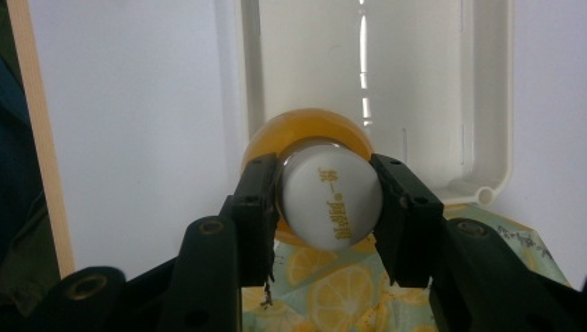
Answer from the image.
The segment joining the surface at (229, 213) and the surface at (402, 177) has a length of 5.0 centimetres.
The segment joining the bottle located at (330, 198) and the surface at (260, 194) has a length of 2.1 centimetres.
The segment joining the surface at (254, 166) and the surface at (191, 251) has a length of 4.0 centimetres.
